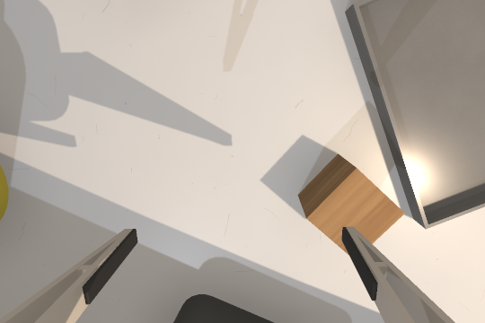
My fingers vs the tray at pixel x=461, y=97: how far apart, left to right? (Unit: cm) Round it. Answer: right 14
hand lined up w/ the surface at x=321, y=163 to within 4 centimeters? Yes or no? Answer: No.
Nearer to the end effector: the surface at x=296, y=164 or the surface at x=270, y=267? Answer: surface at x=296, y=164
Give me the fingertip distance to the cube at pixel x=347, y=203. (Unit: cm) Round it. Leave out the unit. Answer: 7
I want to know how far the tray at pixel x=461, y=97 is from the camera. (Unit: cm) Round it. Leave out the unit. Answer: 19
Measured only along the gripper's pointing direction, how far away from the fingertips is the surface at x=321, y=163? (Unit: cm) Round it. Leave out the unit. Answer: 9
